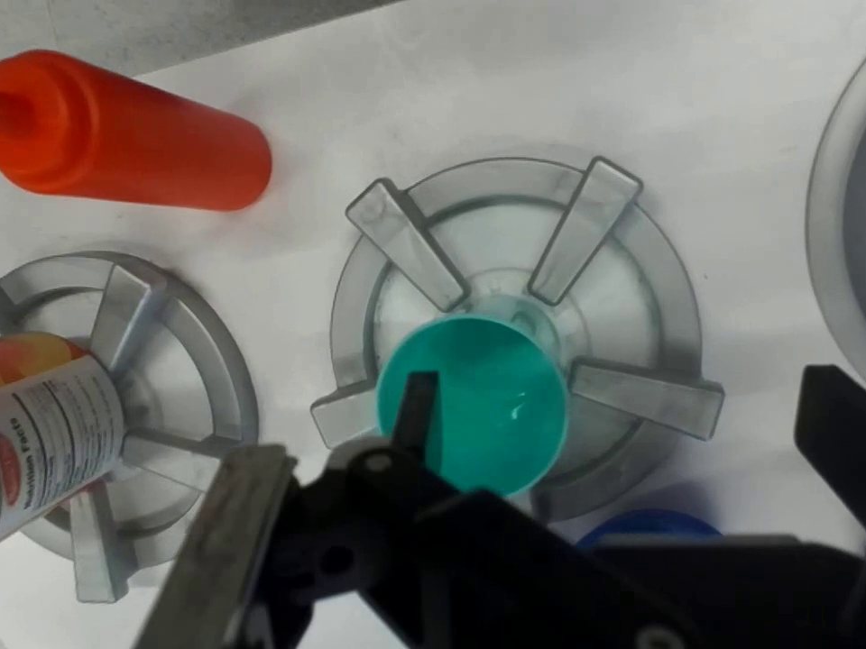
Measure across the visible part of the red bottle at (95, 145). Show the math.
True size: about 3.5 cm
Edges: (77, 198), (121, 75)
Size in pixels = sqrt((121 - 77)^2 + (198 - 75)^2) = 131 px
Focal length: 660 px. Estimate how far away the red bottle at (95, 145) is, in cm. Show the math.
Distance = focal length * true size / size in pixels = 660 * 3.5 / 131 = 17.6 cm
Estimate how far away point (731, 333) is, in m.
0.234
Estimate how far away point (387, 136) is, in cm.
23.9
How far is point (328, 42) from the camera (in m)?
0.236
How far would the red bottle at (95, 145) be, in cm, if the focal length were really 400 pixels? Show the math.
Distance = focal length * true size / size in pixels = 400 * 3.5 / 131 = 10.7 cm
